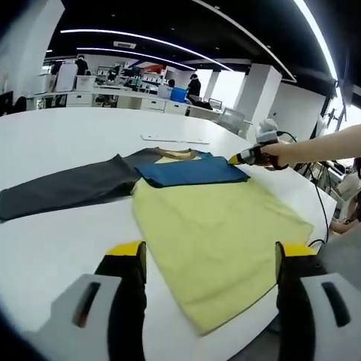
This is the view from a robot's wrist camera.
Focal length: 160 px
farthest of the yellow shirt at (217, 225) and pixel (132, 85) ... pixel (132, 85)
nearer the camera, the long white strip at (174, 140) or pixel (302, 118) ... the long white strip at (174, 140)
pixel (194, 281) distance from lens ... 0.16 m
depth of pixel (165, 164) ... 0.39 m
camera-nearest of pixel (162, 240) and pixel (219, 60) ... pixel (162, 240)
pixel (150, 171) camera distance ... 0.35 m
